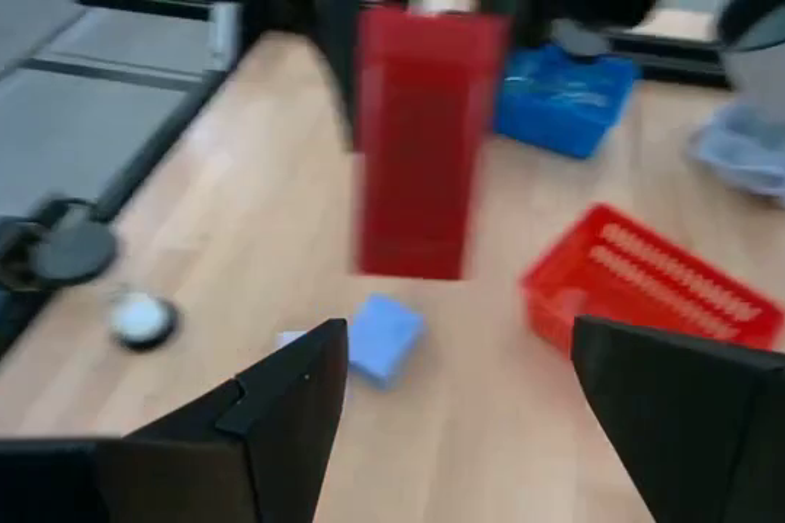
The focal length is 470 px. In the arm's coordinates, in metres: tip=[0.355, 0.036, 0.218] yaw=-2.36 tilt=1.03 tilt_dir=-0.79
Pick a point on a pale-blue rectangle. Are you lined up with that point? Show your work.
Pale-blue rectangle: pixel (387, 337)
Where the gripper would land if it went straight down: (435, 521)
Gap right in the image: about -0.034 m
Gap up in the image: about 0.112 m
Image right, in the arm's axes = (cos(yaw), sin(yaw)) = (cos(-2.36), sin(-2.36)) = (-0.710, -0.704)
Image up, in the arm's axes = (-sin(yaw), cos(yaw)) = (0.704, -0.710)
Move = gap right * image right + gap up * image up = -0.034 * (-0.710, -0.704) + 0.112 * (0.704, -0.710) = (0.103, -0.056) m
Goal = tip + move = (0.355, 0.036) + (0.103, -0.056) = (0.458, -0.020) m
Length of the move = sqrt(0.103^2 + (-0.056)^2) = 0.117 m
Lined up (within 0.02 m)? 0.117 >= 0.02, so no
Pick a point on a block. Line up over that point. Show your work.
Block: pixel (419, 138)
Where the gripper would land if it went straight down: (435, 521)
Gap right in the image: about -0.011 m
Gap up in the image: about 0.026 m
Image right, in the arm's axes = (cos(yaw), sin(yaw)) = (cos(-2.36), sin(-2.36)) = (-0.710, -0.704)
Image up, in the arm's axes = (-sin(yaw), cos(yaw)) = (0.704, -0.710)
Move = gap right * image right + gap up * image up = -0.011 * (-0.710, -0.704) + 0.026 * (0.704, -0.710) = (0.026, -0.011) m
Goal = tip + move = (0.355, 0.036) + (0.026, -0.011) = (0.381, 0.025) m
Length of the move = sqrt(0.026^2 + (-0.011)^2) = 0.028 m
Lined up to begin with (within 0.02 m)? 0.028 >= 0.02, so no
